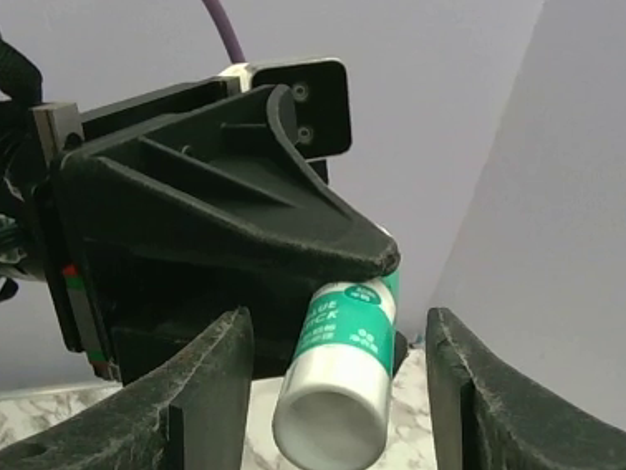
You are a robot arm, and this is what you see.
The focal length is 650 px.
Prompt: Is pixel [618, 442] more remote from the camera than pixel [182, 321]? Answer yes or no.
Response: no

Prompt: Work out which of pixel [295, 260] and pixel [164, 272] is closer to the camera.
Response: pixel [295, 260]

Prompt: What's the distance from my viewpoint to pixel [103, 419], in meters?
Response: 0.088 m

